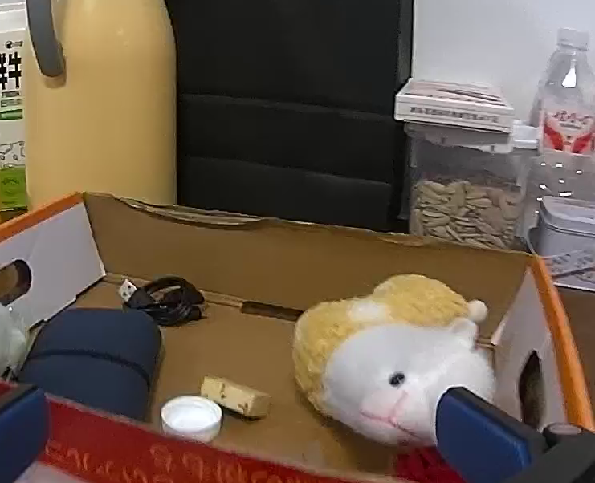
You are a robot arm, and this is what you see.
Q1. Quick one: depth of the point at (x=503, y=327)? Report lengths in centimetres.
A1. 36.9

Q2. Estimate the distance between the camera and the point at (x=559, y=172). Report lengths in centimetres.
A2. 54.3

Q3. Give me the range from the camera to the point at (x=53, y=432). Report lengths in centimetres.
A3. 19.4

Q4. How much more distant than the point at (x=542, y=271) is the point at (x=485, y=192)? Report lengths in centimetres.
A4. 17.2

